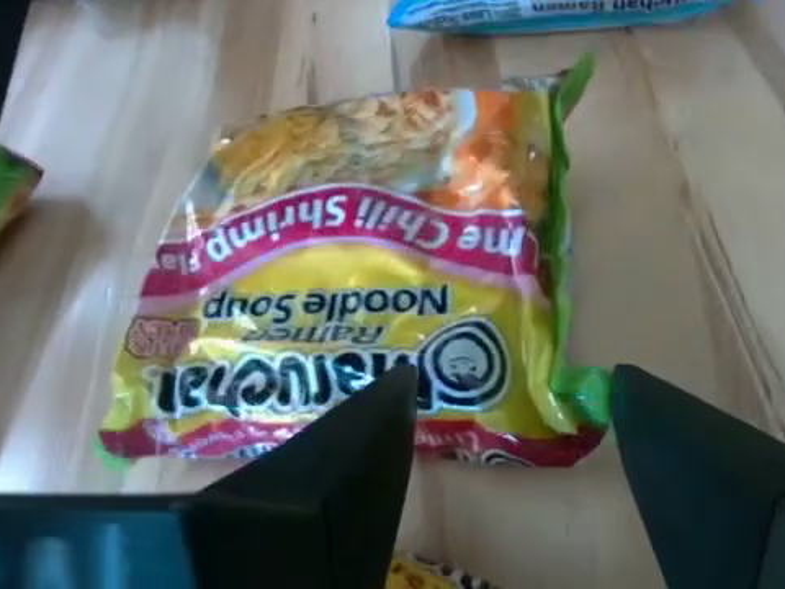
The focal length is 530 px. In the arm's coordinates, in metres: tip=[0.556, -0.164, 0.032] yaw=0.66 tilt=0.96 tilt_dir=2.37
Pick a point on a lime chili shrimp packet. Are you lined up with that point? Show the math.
Lime chili shrimp packet: at (355, 280)
Spot straight below the gripper: (522, 392)
Error right in the picture ≈ -0.039 m
Error up in the picture ≈ 0.031 m
Picture right, in the arm's axes = (cos(yaw), sin(yaw)) = (cos(0.66), sin(0.66)) = (0.790, 0.613)
Picture up, in the arm's axes = (-sin(yaw), cos(yaw)) = (-0.613, 0.790)
Move = error right × picture right + error up × picture up = -0.039 × (0.790, 0.613) + 0.031 × (-0.613, 0.790) = (-0.050, 0.001) m
Target = tip + move = (0.556, -0.164) + (-0.050, 0.001) = (0.506, -0.163) m
Length of the move = √((-0.050)² + 0.001²) = 0.050 m
Lined up (within 0.02 m)? 0.050 ≥ 0.02, so no
